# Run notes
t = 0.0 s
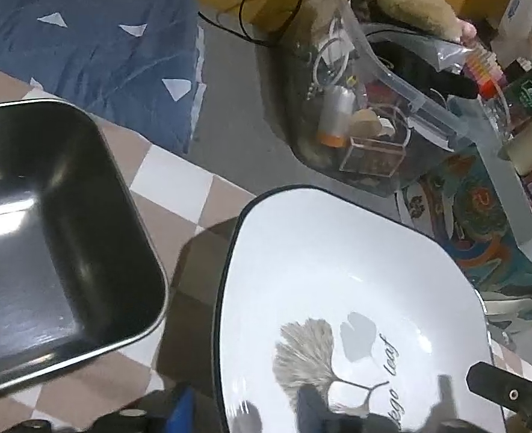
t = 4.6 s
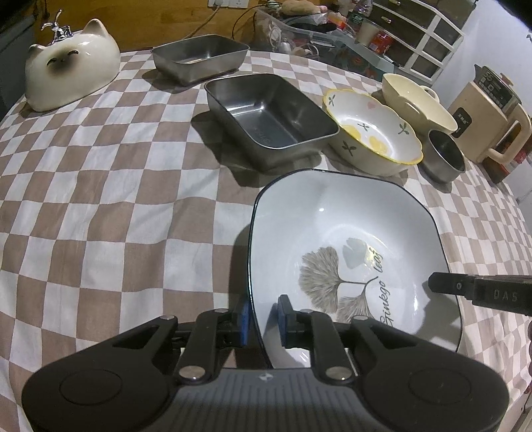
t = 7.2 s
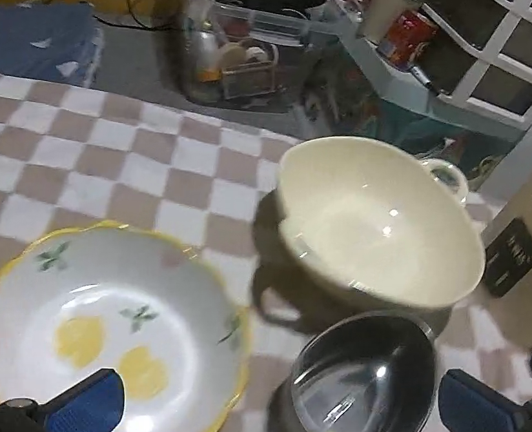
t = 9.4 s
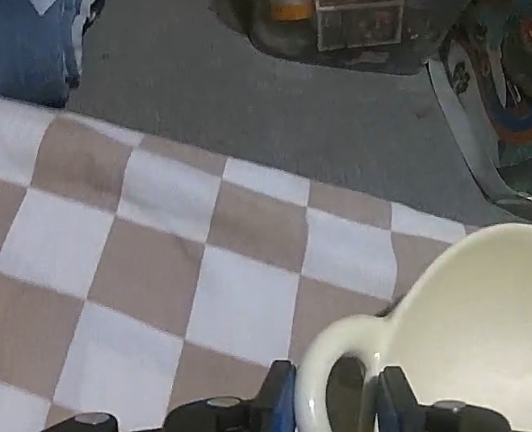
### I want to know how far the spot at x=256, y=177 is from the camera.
That's 10 inches.

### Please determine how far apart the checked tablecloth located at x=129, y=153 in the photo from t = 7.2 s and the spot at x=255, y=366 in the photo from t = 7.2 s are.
~8 inches

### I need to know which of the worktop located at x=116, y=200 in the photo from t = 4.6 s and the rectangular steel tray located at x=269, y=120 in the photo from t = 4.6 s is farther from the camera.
The rectangular steel tray is farther.

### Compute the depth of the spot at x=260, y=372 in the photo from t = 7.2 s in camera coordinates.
That's 11 inches.

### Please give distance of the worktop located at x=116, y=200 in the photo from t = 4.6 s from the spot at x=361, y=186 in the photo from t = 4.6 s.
The distance is about 9 inches.

